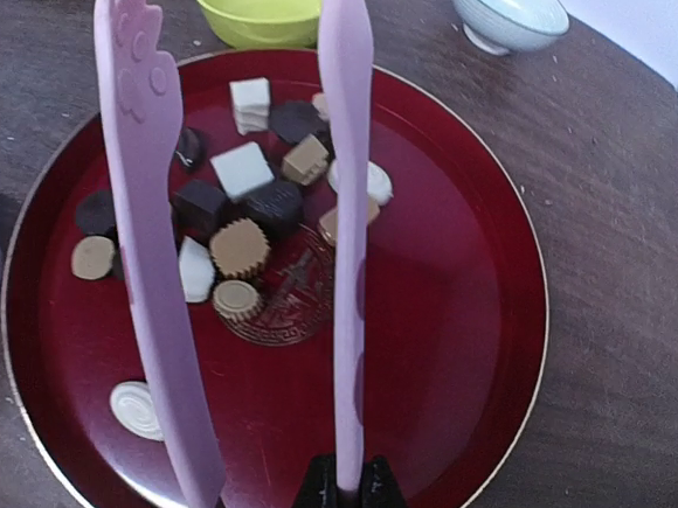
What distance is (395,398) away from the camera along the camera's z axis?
197mm

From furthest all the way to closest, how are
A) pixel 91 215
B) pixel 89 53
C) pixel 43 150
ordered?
pixel 89 53, pixel 43 150, pixel 91 215

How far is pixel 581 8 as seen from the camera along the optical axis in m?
0.376

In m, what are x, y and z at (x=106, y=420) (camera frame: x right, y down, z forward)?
(-0.120, 0.086, 0.169)

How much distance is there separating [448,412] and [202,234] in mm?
161

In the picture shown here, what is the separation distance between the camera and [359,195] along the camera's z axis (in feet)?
0.242

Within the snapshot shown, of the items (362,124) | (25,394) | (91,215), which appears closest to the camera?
(362,124)

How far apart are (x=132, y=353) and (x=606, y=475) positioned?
30.4 cm

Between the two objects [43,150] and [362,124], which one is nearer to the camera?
[362,124]

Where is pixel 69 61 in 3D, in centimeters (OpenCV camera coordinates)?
(-21.8, -15.6, 24.4)

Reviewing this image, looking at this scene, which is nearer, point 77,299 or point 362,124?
point 362,124

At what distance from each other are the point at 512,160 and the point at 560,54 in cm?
18.8

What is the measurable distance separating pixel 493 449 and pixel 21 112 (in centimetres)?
38.7

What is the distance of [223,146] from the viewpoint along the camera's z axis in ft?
0.756

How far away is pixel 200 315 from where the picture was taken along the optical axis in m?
0.196

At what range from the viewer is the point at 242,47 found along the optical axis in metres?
0.241

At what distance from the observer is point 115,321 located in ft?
0.613

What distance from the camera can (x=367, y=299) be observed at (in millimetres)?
213

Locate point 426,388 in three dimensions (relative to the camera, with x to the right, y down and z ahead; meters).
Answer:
(0.047, 0.072, 0.201)

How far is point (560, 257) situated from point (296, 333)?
18.5cm

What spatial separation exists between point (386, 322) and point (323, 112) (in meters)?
0.128

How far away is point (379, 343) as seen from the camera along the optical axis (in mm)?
206

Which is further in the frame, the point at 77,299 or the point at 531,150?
the point at 531,150
